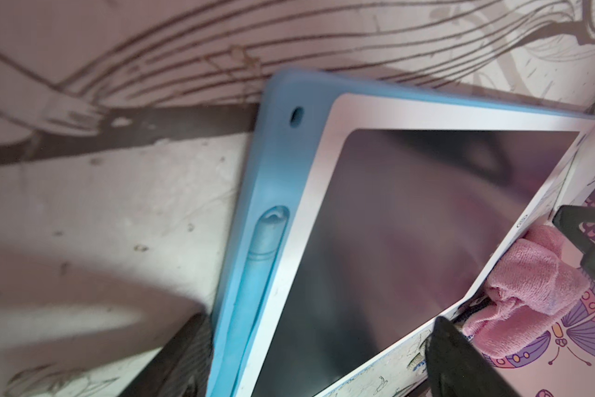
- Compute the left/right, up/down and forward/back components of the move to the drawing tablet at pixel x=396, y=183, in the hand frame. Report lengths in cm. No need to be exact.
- In the tool frame, the drawing tablet at pixel x=396, y=183 is offset from the fingertips by 3 centimeters right, 3 centimeters up and 3 centimeters forward.
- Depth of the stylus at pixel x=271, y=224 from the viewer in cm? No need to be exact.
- The camera is separated from the stylus at pixel x=271, y=224 by 8 centimeters.
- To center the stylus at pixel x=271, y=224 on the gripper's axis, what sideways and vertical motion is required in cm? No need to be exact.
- The lateral and vertical move bringing the gripper in line with the stylus at pixel x=271, y=224 is 1 centimeter left and 4 centimeters up.
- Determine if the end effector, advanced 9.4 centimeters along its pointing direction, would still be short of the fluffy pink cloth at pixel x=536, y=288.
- yes
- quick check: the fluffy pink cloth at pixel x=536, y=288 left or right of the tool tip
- To grasp the fluffy pink cloth at pixel x=536, y=288, the jaws have to slide right.
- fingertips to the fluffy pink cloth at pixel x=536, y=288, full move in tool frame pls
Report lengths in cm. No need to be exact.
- Using the gripper's own axes, the move from the fingertips to the fluffy pink cloth at pixel x=536, y=288 is 21 centimeters right, 16 centimeters down and 15 centimeters forward.
